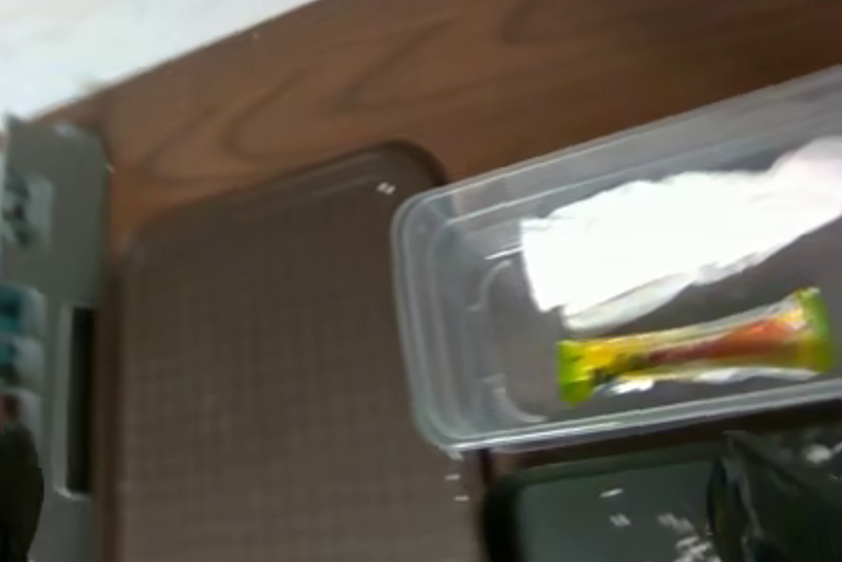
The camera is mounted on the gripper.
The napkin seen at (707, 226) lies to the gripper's right.
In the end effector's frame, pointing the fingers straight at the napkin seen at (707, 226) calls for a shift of 180 mm to the right and 72 mm down.
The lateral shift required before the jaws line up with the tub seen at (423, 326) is 28 mm to the right.
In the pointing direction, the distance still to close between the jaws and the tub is 231 mm.
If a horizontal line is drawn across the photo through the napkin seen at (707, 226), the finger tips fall below it.
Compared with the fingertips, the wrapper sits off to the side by 172 mm to the right.
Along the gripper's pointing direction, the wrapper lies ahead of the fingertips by 229 mm.
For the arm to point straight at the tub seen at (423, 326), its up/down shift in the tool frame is 117 mm down.
